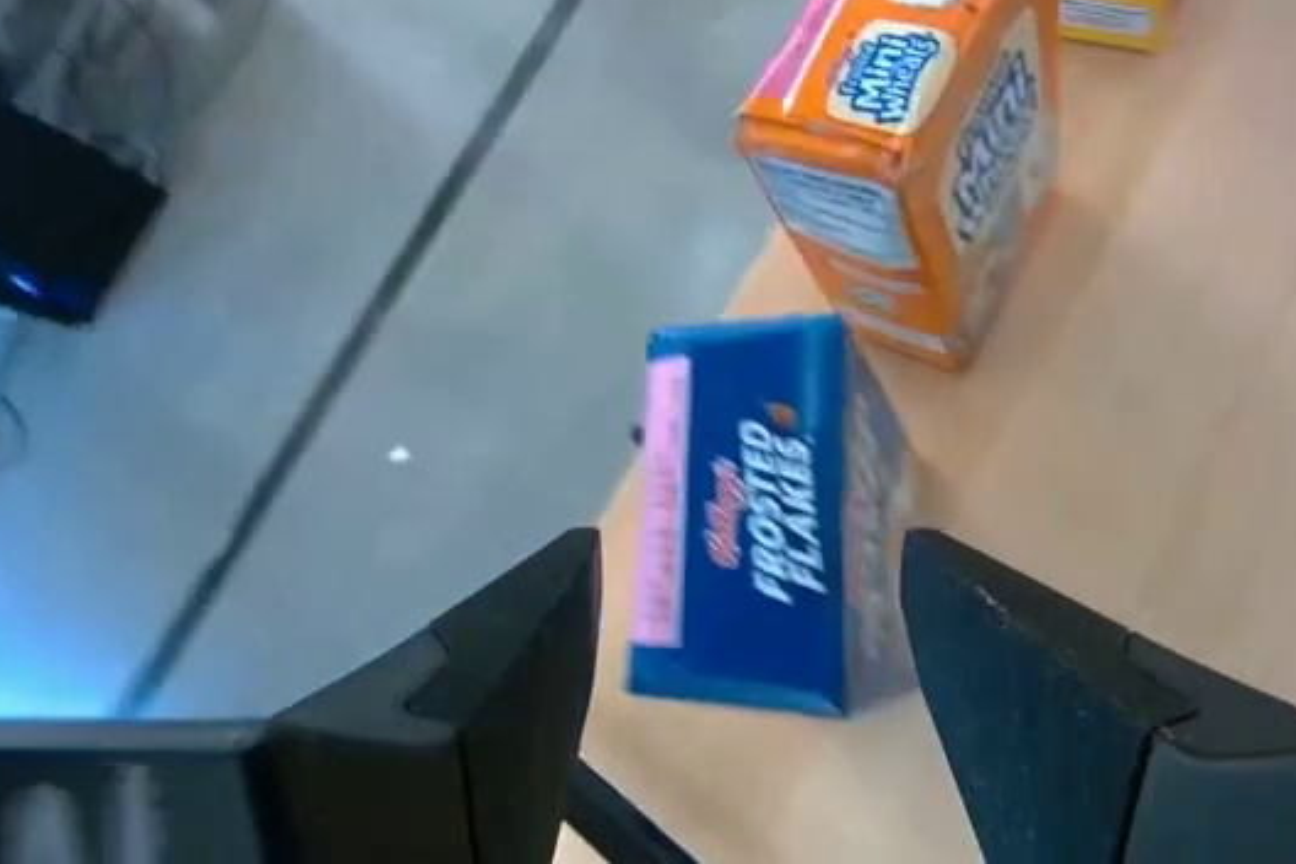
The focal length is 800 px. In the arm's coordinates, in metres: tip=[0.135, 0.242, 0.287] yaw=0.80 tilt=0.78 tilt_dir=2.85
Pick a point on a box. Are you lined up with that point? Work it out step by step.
Box: pixel (779, 472)
Spot straight below the gripper: (821, 591)
Error right in the image ≈ -0.006 m
Error up in the image ≈ 0.021 m
Image right, in the arm's axes = (cos(yaw), sin(yaw)) = (cos(0.80), sin(0.80)) = (0.697, 0.717)
Image up, in the arm's axes = (-sin(yaw), cos(yaw)) = (-0.717, 0.697)
Move = error right × image right + error up × image up = -0.006 × (0.697, 0.717) + 0.021 × (-0.717, 0.697) = (-0.019, 0.010) m
Goal = tip + move = (0.135, 0.242) + (-0.019, 0.010) = (0.116, 0.252) m
Length of the move = √((-0.019)² + 0.010²) = 0.021 m
Lined up (within 0.02 m)? 0.021 ≥ 0.02, so no
